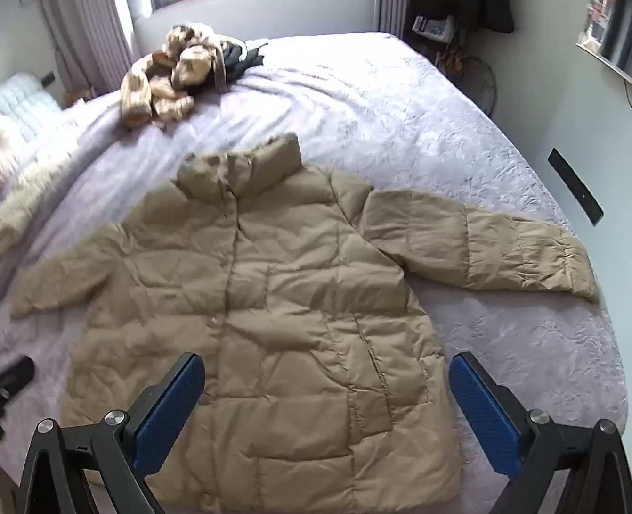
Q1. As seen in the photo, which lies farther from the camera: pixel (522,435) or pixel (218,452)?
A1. pixel (218,452)

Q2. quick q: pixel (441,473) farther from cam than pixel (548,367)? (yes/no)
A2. no

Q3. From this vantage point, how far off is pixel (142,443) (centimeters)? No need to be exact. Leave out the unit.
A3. 6

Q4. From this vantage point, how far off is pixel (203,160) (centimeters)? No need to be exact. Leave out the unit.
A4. 55

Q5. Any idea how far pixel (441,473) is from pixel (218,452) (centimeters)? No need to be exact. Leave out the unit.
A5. 27

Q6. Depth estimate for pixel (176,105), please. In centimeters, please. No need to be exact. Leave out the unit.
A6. 77

